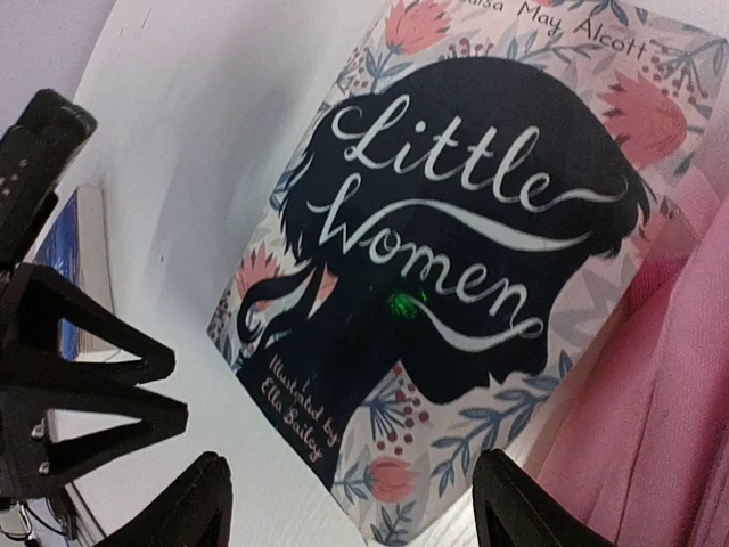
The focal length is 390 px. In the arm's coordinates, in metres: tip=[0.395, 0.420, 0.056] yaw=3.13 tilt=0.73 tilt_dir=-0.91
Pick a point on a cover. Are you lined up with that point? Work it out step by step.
Cover: at (456, 251)
Spot straight below the gripper: (404, 440)
Error right in the picture ≈ 0.017 m
Error up in the picture ≈ 0.059 m
Picture right, in the arm's axes = (cos(yaw), sin(yaw)) = (cos(3.13), sin(3.13)) = (-1.000, 0.012)
Picture up, in the arm's axes = (-sin(yaw), cos(yaw)) = (-0.012, -1.000)
Move = error right × picture right + error up × picture up = 0.017 × (-1.000, 0.012) + 0.059 × (-0.012, -1.000) = (-0.018, -0.059) m
Goal = tip + move = (0.395, 0.420) + (-0.018, -0.059) = (0.377, 0.361) m
Length of the move = √((-0.018)² + (-0.059)²) = 0.062 m
Lined up (within 0.02 m)? 0.062 ≥ 0.02, so no
